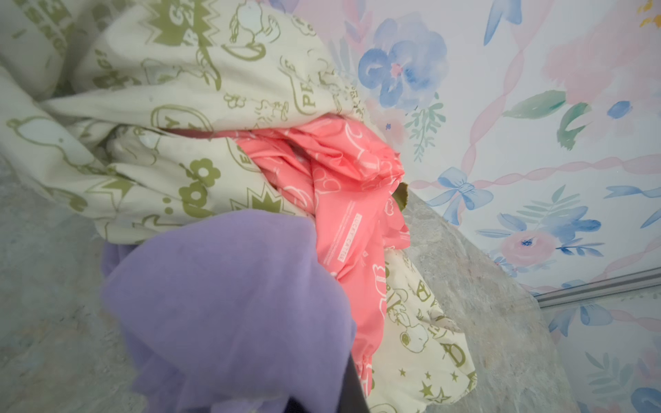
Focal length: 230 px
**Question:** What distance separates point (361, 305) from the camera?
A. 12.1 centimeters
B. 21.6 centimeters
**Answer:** B

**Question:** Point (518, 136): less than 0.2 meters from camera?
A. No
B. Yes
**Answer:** A

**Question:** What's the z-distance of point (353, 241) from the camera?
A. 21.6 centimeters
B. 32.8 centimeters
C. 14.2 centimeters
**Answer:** A

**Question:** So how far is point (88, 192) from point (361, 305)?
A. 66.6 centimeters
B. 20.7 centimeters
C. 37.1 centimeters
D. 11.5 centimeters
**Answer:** B

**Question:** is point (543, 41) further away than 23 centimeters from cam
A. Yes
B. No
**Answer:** A

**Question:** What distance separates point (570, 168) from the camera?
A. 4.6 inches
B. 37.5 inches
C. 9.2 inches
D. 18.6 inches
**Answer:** D

